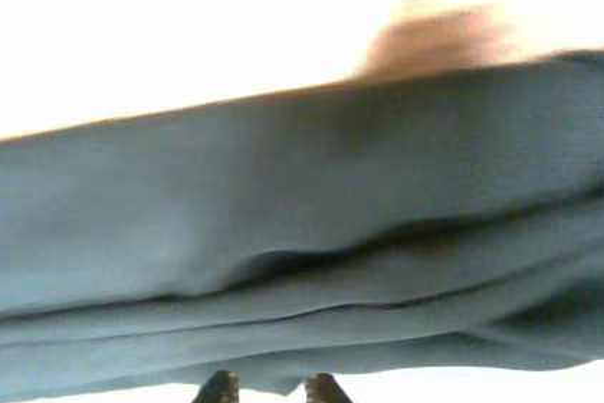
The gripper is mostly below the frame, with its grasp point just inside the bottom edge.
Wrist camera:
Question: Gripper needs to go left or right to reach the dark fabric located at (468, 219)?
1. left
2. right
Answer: 2

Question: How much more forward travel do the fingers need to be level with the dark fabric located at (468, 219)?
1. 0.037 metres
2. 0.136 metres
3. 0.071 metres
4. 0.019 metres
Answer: 3

